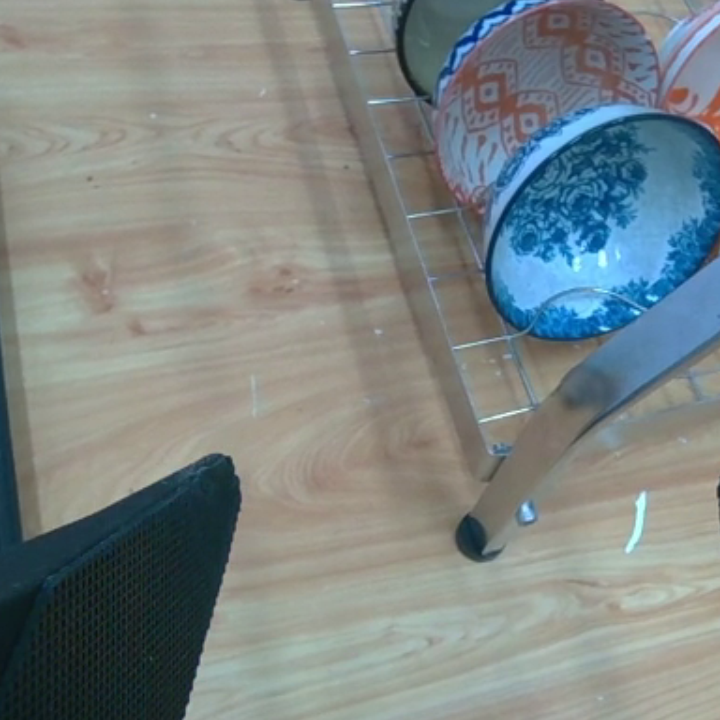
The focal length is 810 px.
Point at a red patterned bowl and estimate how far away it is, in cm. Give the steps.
Location: (554, 57)
Edges: (438, 141), (636, 19)
Size in the image = √((636 − 438)² + (141 − 19)²) = 233 px
Actual size ≈ 10.6 cm
Distance from the camera = focal length × actual size / size in the image = 810 × 10.6 / 233 = 36.8 cm
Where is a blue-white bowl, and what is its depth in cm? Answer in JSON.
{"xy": [610, 199], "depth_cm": 39.8}
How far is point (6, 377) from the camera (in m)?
0.365
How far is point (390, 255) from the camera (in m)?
0.440
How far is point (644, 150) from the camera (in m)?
0.374
